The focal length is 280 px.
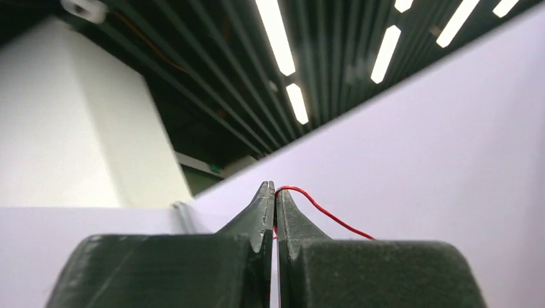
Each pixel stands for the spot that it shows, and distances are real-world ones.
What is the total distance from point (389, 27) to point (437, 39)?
1055 mm

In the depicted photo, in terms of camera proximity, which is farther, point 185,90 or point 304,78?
point 304,78

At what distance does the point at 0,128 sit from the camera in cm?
113.9

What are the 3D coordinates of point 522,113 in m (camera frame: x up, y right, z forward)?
(0.110, 0.627, 0.700)

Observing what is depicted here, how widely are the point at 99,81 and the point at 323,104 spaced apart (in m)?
2.78

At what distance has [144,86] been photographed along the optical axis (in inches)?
66.52

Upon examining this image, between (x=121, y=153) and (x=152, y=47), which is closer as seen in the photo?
(x=121, y=153)

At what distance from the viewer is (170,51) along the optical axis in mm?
1675

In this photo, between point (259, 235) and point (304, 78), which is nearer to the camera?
point (259, 235)

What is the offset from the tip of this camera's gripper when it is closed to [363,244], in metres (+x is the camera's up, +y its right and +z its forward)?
(0.008, 0.011, -0.115)

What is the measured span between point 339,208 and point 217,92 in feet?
6.25

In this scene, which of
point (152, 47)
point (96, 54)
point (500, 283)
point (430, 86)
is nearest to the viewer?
point (500, 283)

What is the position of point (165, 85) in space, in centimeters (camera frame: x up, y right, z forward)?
(54.3, -84.5, 208.5)

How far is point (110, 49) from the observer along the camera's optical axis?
148.8 centimetres

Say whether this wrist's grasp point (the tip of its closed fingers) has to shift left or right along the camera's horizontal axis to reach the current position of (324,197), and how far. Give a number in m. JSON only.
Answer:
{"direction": "right", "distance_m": 0.127}

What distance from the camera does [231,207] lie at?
0.79 meters

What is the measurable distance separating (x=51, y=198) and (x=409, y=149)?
123.8cm

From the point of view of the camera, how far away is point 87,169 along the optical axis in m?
1.02

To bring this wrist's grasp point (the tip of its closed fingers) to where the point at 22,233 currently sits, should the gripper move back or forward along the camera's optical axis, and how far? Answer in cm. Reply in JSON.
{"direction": "forward", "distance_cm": 25.1}

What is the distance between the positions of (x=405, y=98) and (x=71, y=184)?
3.865ft

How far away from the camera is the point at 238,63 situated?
6.951ft

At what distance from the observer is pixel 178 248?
3.4cm

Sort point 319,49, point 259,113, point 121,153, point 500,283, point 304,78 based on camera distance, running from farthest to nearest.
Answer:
point 259,113 → point 304,78 → point 319,49 → point 121,153 → point 500,283

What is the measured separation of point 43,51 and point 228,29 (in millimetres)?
1007

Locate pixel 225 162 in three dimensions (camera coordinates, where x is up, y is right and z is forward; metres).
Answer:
(-0.076, -0.770, 4.160)

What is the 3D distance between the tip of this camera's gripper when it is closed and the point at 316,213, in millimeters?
619

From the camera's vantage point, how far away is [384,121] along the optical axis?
2.502 feet
